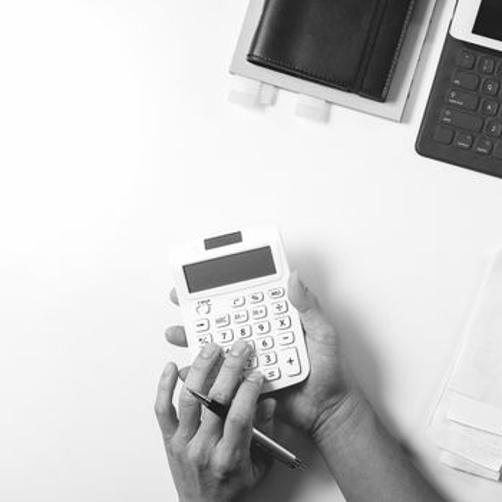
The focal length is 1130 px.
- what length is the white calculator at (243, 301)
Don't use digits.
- one hundred forty-eight millimetres
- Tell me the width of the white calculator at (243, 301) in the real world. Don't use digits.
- one hundred six millimetres
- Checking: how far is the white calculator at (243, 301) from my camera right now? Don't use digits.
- nine hundred ninety-six millimetres
